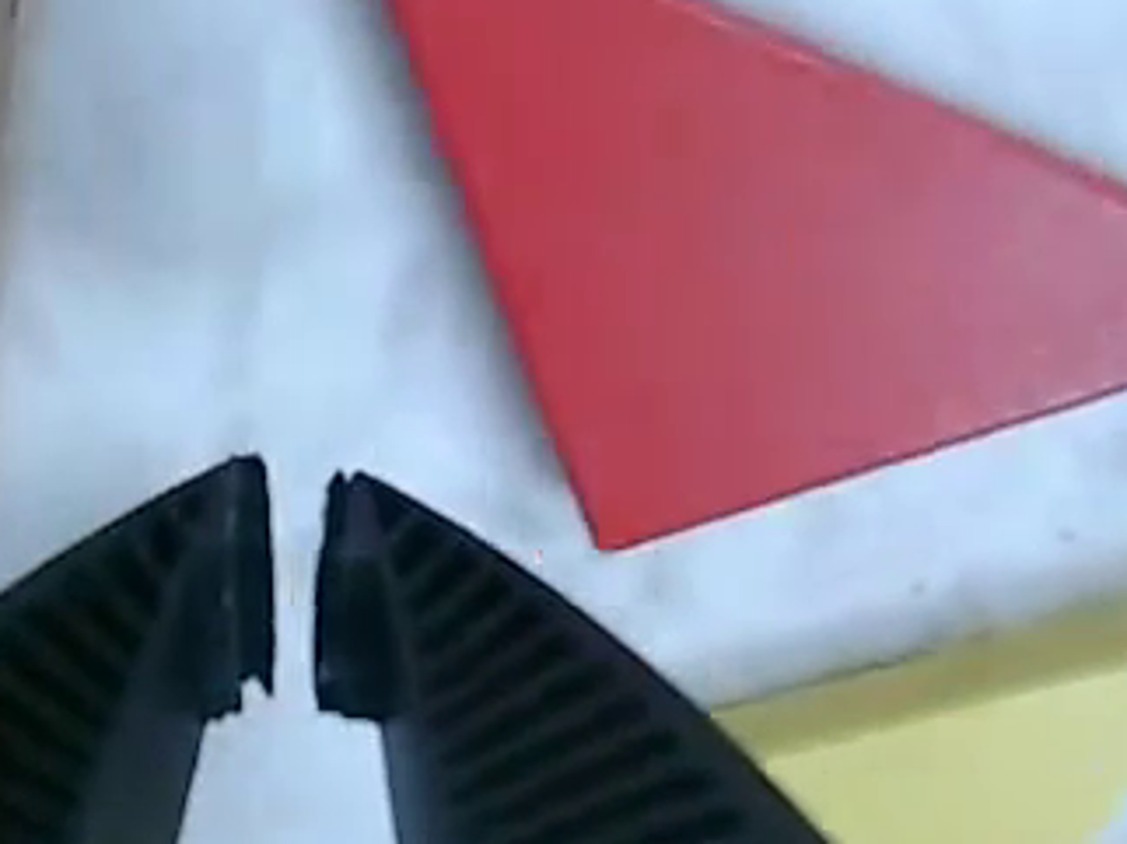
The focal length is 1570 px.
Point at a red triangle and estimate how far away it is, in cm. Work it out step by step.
Position in the image: (782, 278)
Opposite edges: (639, 539), (852, 66)
Apparent span = √((852 - 639)² + (539 - 66)²) = 519 px
Physical span ≈ 4.5 cm
Distance = focal length · physical span / apparent span = 1570 · 4.5 / 519 = 13.6 cm
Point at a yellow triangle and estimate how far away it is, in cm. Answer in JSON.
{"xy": [960, 768], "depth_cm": 15.0}
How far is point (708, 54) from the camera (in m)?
0.13
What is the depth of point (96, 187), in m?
0.14
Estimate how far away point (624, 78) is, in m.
0.13
